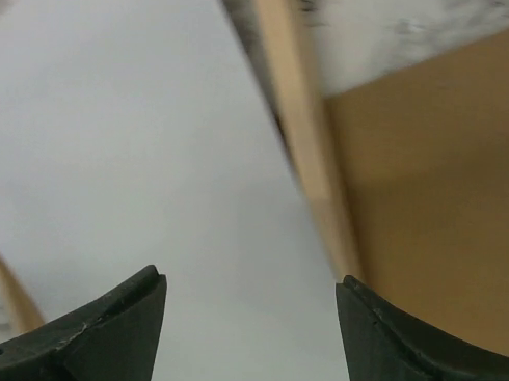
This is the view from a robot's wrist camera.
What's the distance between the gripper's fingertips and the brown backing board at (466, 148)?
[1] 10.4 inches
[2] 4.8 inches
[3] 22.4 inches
2
